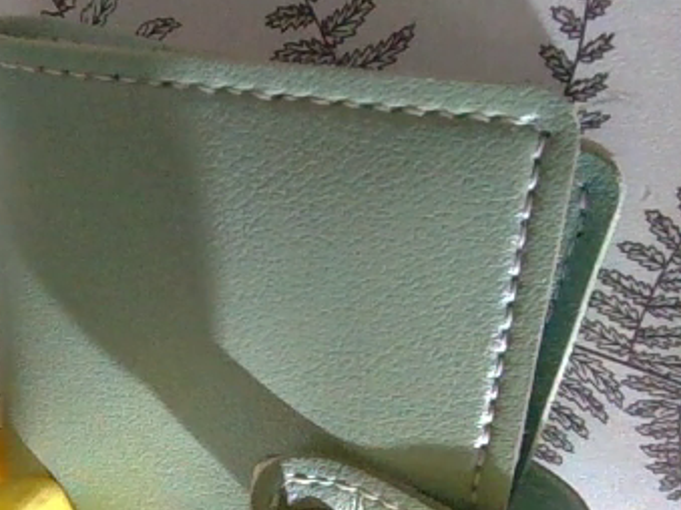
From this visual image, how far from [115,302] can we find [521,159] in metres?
0.050

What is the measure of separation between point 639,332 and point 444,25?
41mm

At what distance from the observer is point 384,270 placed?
0.082 m

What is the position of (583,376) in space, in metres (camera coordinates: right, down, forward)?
(0.029, 0.015, 0.097)

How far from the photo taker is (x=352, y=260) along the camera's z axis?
8.3cm

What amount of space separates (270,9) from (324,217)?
0.093 ft

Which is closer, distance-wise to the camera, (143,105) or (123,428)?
(143,105)

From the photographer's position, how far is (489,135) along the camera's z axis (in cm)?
7.5

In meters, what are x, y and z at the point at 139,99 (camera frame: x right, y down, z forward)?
(-0.022, -0.017, 0.082)

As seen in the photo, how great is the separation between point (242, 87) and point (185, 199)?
1.4cm

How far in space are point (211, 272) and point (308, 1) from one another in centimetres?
3.3

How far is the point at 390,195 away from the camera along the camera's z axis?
0.260 feet

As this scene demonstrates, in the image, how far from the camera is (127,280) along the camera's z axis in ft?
0.302

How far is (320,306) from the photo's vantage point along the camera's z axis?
0.086 m

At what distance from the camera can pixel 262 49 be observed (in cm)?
9.5

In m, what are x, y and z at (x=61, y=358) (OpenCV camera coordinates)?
(-0.037, 0.014, 0.101)

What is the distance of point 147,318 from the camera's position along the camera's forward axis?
0.093 meters

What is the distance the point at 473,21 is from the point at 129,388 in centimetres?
6.1

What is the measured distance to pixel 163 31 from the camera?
98mm
